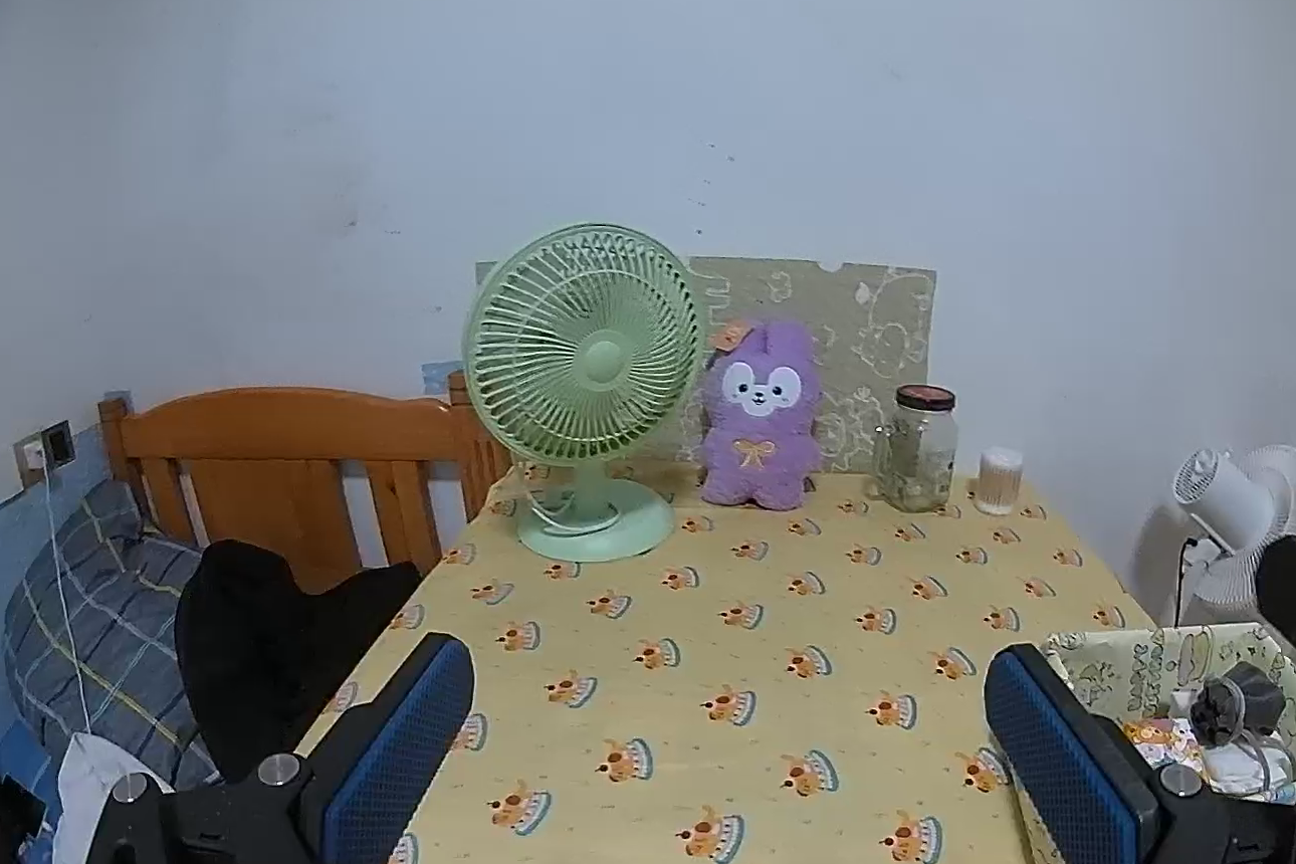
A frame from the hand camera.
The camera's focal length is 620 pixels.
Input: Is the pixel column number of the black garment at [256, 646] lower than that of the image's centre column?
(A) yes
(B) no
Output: A
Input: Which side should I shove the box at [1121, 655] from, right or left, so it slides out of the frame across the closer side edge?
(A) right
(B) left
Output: B
